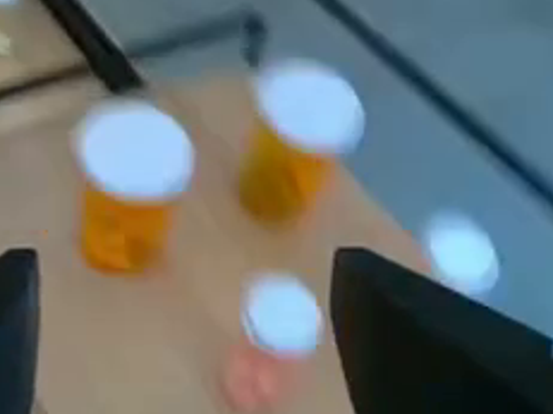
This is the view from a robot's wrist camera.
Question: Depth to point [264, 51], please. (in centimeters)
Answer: Close to 197.1 centimeters.

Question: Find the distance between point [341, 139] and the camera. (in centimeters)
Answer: It's roughly 34.5 centimeters from the lens.

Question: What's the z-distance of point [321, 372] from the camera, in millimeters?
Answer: It's roughly 339 millimeters from the lens.

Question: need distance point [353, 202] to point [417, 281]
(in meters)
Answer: They're about 0.310 meters apart.

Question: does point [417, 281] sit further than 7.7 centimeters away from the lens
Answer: Yes.

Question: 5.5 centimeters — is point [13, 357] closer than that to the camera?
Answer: No.

